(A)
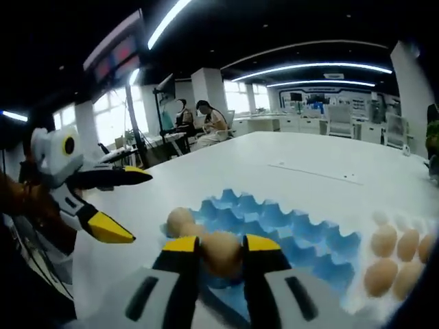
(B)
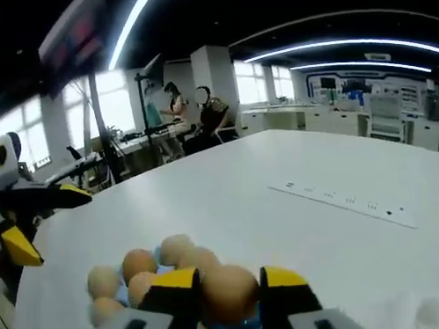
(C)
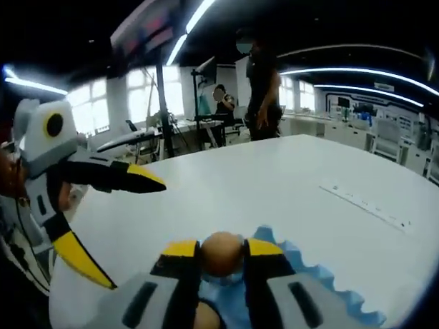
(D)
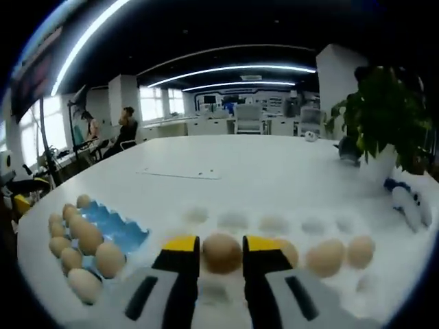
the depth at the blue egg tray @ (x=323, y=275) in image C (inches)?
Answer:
3.2
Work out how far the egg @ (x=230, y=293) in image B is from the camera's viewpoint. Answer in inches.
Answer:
3.2
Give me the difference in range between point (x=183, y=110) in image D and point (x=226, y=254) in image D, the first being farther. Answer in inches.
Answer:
228.3
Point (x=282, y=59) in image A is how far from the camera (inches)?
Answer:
124.5
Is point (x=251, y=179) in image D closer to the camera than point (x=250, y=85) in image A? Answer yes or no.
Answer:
yes
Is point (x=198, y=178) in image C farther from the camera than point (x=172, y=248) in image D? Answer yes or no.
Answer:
yes
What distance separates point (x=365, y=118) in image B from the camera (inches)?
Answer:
69.0
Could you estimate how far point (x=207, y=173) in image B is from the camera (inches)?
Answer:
19.6
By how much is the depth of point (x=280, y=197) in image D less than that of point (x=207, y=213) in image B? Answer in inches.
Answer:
2.0
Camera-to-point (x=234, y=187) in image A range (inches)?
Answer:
12.9
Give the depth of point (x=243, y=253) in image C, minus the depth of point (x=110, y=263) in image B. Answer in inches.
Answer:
-4.0
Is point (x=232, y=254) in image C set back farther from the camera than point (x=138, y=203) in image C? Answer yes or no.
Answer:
no
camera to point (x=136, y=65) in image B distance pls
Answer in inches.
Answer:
146.4
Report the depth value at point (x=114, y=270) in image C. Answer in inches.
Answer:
4.9
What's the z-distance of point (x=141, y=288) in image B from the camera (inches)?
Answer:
4.4
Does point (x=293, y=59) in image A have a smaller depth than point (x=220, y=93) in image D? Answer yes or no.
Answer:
yes
